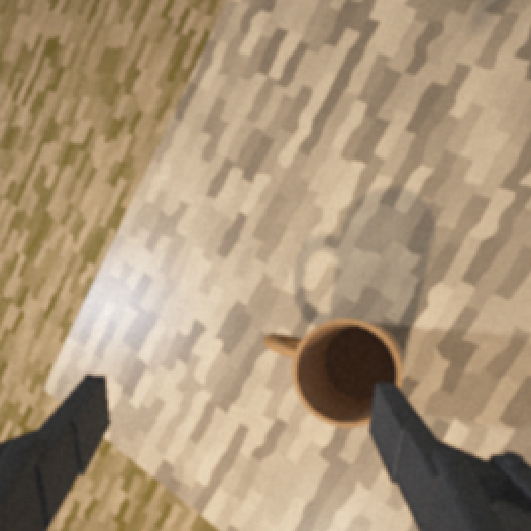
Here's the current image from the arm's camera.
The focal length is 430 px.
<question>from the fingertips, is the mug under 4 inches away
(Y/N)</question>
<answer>N.</answer>
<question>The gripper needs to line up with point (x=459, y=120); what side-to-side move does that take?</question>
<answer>Right 7.0 inches.</answer>
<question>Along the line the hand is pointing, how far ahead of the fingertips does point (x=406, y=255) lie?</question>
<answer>About 9.3 inches.</answer>
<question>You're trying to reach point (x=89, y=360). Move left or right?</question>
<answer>Left.</answer>
